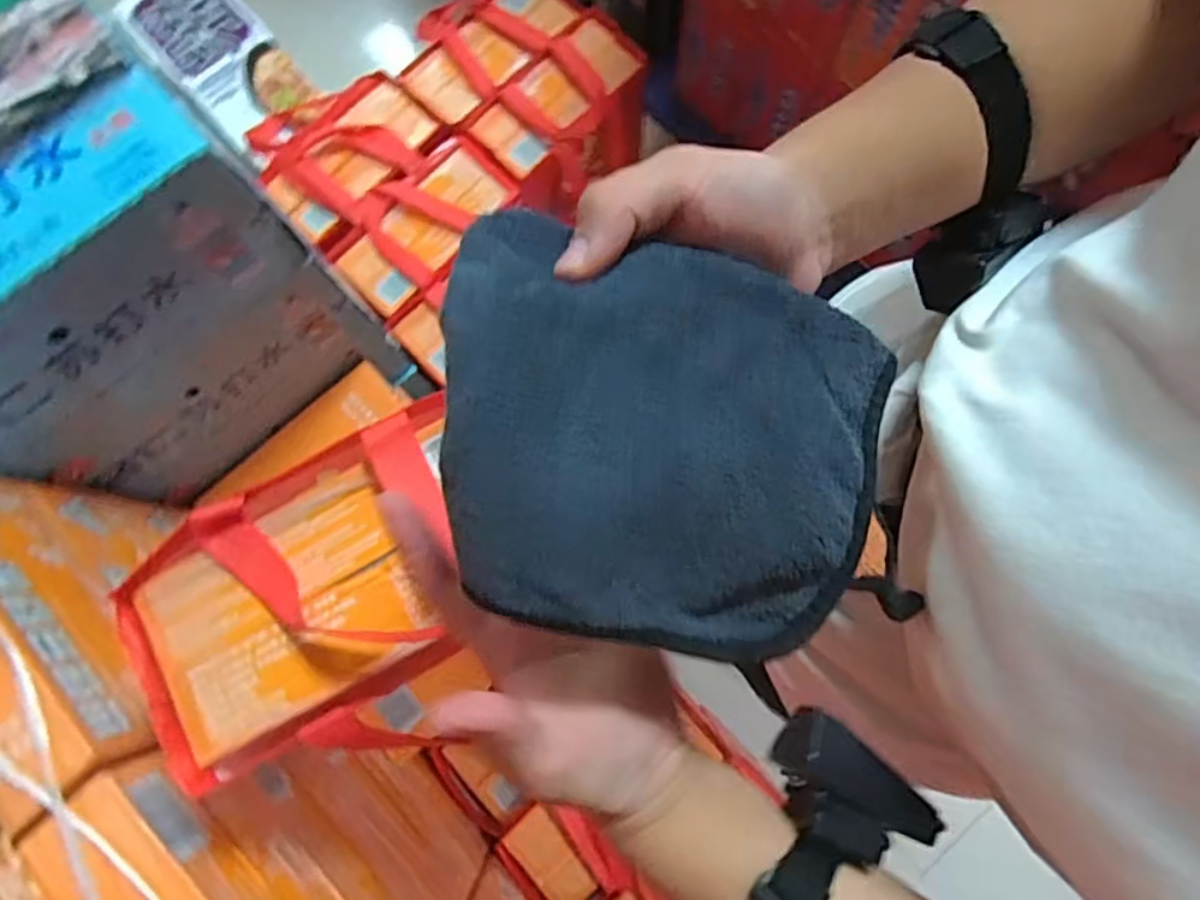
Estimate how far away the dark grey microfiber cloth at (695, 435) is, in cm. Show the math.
Opposite edges: (441, 438), (877, 438)
True span ≈ 15.5 cm
Apparent span = 877 − 441 = 436 px
Focal length ≈ 700 px
Depth = focal length × true span ÷ apparent span = 700 × 15.5 ÷ 436 = 24.9 cm
